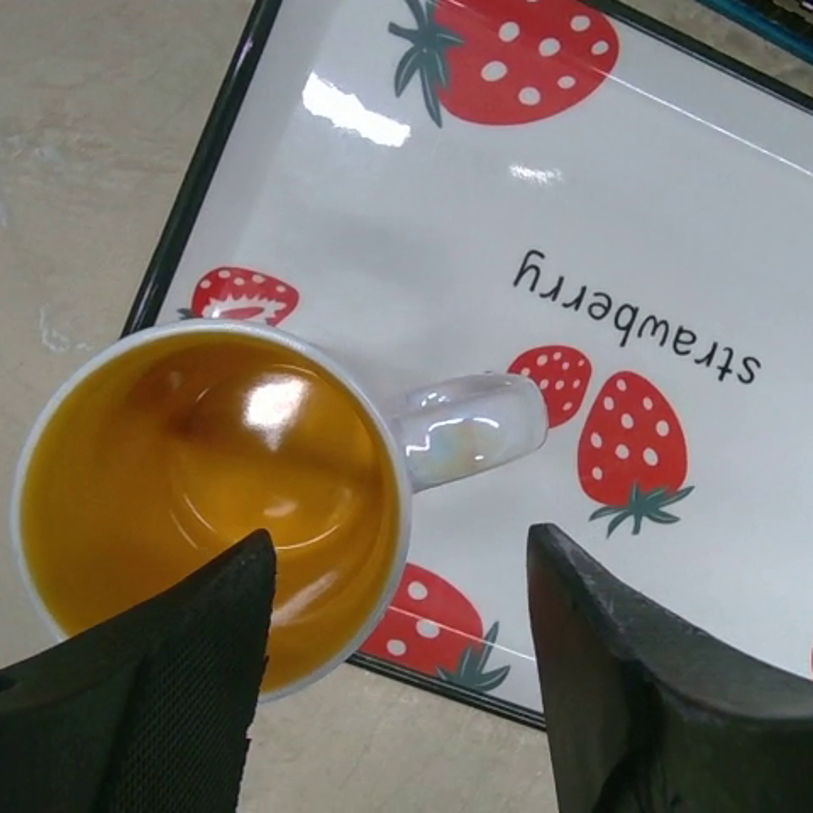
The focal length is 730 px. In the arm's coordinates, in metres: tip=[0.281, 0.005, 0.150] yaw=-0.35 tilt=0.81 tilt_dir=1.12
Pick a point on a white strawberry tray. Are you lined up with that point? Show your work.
White strawberry tray: at (505, 187)
Going straight down, the gripper lands at: (384, 468)
Error right in the image ≈ 0.045 m
Error up in the image ≈ 0.109 m
Image right, in the arm's axes = (cos(yaw), sin(yaw)) = (cos(-0.35), sin(-0.35)) = (0.939, -0.343)
Image up, in the arm's axes = (-sin(yaw), cos(yaw)) = (0.343, 0.939)
Move = error right × image right + error up × image up = 0.045 × (0.939, -0.343) + 0.109 × (0.343, 0.939) = (0.080, 0.087) m
Goal = tip + move = (0.281, 0.005) + (0.080, 0.087) = (0.361, 0.092) m
Length of the move = √(0.080² + 0.087²) = 0.118 m
Lined up (within 0.02 m)? 0.118 ≥ 0.02, so no
